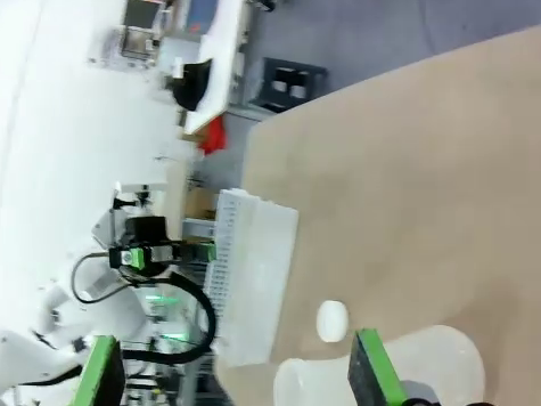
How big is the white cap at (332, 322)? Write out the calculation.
Physical size ≈ 5.3 cm
Edge pixels: (332, 300), (332, 341)
Size in pixels = 341 − 300 = 41 px
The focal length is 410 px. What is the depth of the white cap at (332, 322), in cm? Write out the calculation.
Distance from the camera = focal length × physical size ÷ size in pixels = 410 × 5.3 ÷ 41 = 53.0 cm
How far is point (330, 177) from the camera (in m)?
0.573
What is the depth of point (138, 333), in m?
0.758
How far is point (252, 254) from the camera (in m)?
0.632
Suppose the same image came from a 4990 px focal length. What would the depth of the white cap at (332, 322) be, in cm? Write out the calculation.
Distance from the camera = focal length × physical size ÷ size in pixels = 4990 × 5.3 ÷ 41 = 645.0 cm
